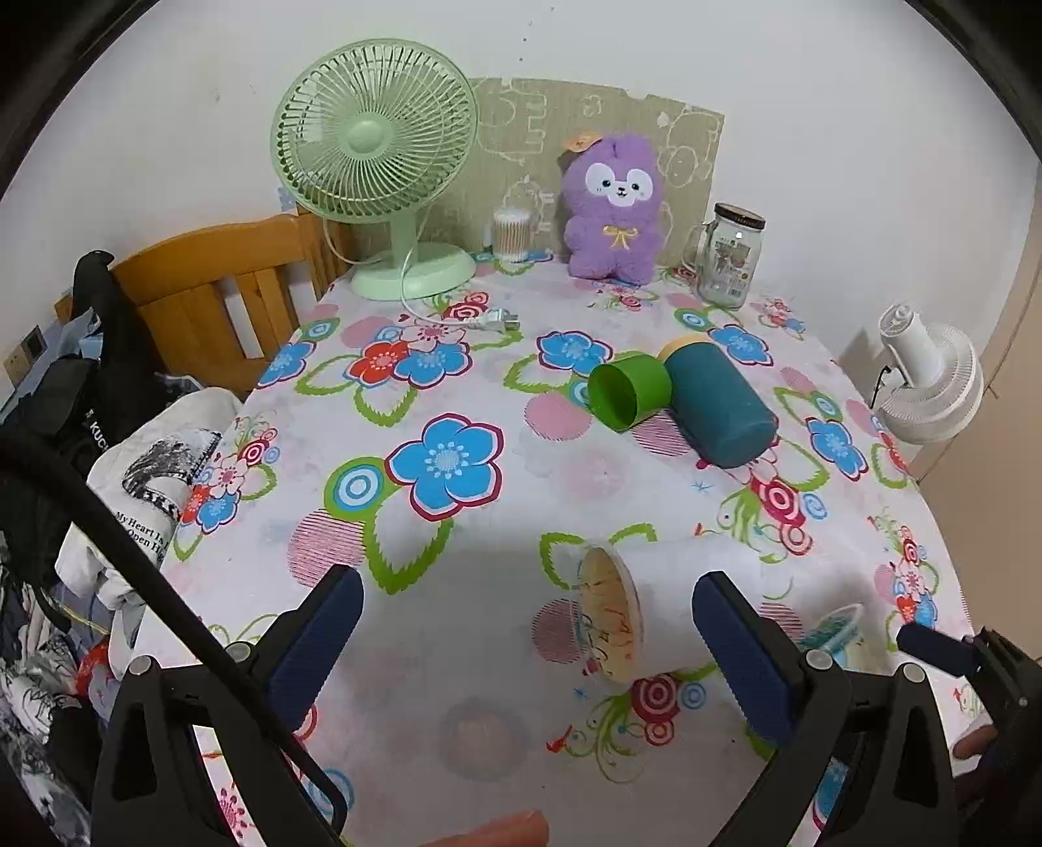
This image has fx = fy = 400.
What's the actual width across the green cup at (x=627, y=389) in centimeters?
Around 6.9 centimeters
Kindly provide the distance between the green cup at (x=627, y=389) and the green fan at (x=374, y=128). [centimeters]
Around 34.3 centimeters
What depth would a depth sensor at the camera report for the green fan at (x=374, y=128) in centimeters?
Around 26.4 centimeters
